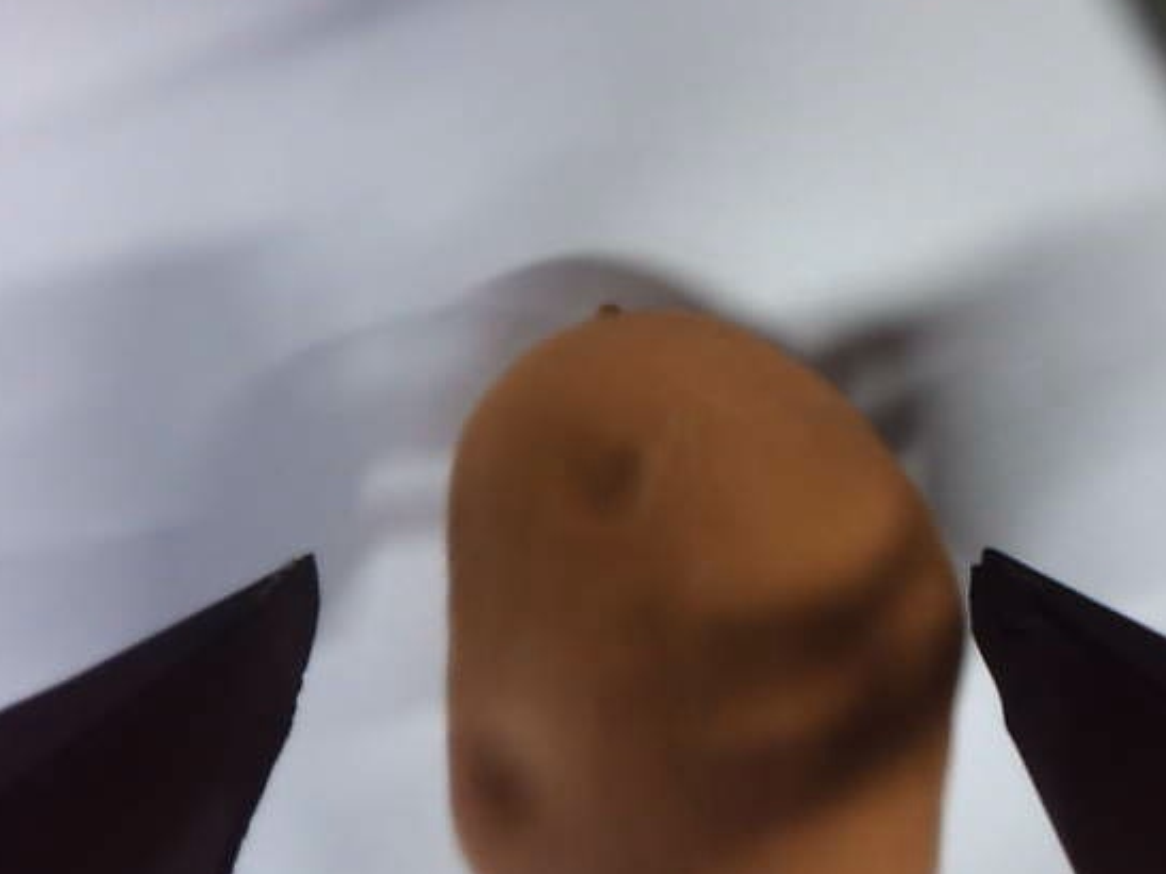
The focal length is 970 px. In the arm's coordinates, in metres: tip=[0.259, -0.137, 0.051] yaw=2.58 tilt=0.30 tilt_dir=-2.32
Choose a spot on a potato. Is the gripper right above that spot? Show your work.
Potato: at (698, 625)
Where the gripper would land: (648, 587)
Gap right in the image ≈ 0.004 m
Gap up in the image ≈ 0.004 m
Image right, in the arm's axes = (cos(yaw), sin(yaw)) = (cos(2.58), sin(2.58)) = (-0.846, 0.533)
Image up, in the arm's axes = (-sin(yaw), cos(yaw)) = (-0.533, -0.846)
Move = gap right × image right + gap up × image up = 0.004 × (-0.846, 0.533) + 0.004 × (-0.533, -0.846) = (-0.006, -0.001) m
Target = tip + move = (0.259, -0.137) + (-0.006, -0.001) = (0.253, -0.138) m
Distance to move = √((-0.006)² + (-0.001)²) = 0.006 m
Lined up (within 0.02 m)? 0.006 < 0.02, so yes
